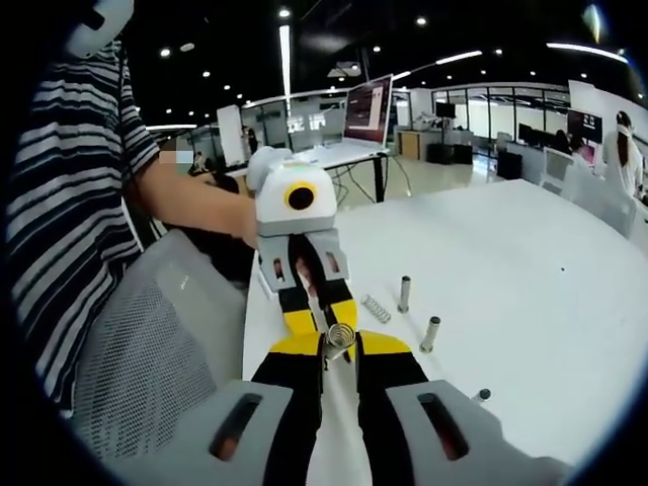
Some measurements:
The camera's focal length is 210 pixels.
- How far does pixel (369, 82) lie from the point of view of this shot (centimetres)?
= 60.4
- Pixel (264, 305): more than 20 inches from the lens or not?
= No.
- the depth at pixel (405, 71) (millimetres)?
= 3983
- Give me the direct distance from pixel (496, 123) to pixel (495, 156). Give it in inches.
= 33.3
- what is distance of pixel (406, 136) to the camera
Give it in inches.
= 178.8
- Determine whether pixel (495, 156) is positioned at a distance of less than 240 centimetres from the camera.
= No.
